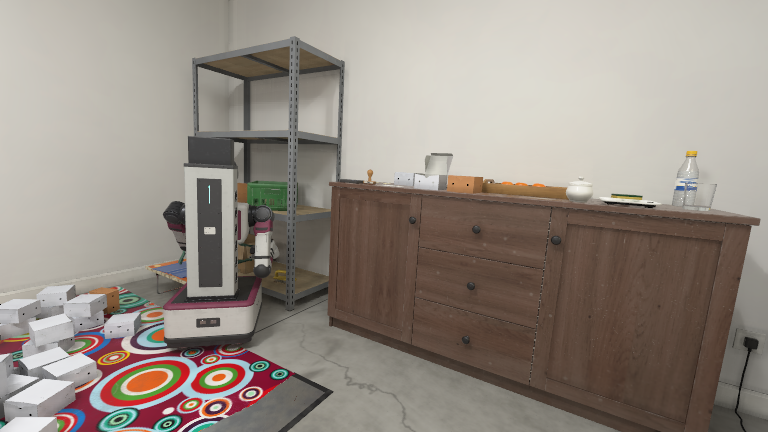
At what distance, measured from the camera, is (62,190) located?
1995 millimetres

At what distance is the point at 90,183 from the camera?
2105mm

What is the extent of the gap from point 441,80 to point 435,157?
0.516 m

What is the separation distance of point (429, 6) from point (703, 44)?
1.266 m

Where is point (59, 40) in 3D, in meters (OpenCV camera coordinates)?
(-1.886, -1.020, 1.908)

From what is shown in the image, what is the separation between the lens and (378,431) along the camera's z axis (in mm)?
1137

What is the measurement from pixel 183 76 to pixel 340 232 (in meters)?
1.892

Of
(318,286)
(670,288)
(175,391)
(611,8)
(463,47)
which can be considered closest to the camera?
(670,288)

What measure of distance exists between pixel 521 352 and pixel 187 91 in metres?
2.846

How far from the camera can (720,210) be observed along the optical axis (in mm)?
1201

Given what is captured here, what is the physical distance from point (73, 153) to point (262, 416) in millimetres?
2025

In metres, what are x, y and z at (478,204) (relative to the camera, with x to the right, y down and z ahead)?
(0.391, -0.048, 1.359)

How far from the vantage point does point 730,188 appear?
1.310m

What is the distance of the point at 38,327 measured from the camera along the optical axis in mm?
1410

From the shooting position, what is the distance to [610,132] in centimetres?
149.3

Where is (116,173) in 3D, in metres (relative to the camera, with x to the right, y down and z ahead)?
(-1.806, -0.287, 2.217)

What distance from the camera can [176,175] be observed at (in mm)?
2547

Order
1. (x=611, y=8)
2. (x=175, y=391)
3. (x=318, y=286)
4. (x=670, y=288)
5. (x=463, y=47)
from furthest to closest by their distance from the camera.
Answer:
(x=318, y=286)
(x=463, y=47)
(x=611, y=8)
(x=175, y=391)
(x=670, y=288)

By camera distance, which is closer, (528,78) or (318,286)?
(528,78)

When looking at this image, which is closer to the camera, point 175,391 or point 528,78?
point 175,391

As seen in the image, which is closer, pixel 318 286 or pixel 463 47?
pixel 463 47

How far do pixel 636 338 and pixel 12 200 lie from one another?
10.028 feet

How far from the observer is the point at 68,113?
6.487 ft
